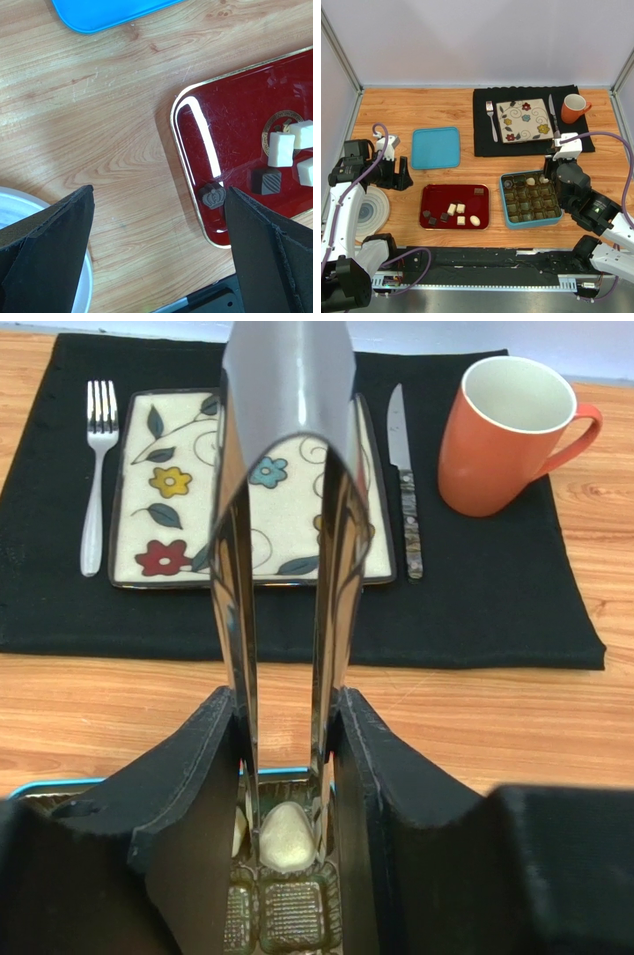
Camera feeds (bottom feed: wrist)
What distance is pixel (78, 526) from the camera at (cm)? 43.7 cm from the camera.
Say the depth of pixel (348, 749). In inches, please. About 4.0 in from the camera.
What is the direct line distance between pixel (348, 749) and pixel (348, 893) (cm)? 2.4 cm or so.
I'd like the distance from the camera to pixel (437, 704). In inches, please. That's 15.9 in.
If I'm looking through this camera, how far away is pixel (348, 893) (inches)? Maybe 3.5 in.
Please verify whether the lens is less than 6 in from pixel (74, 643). No.
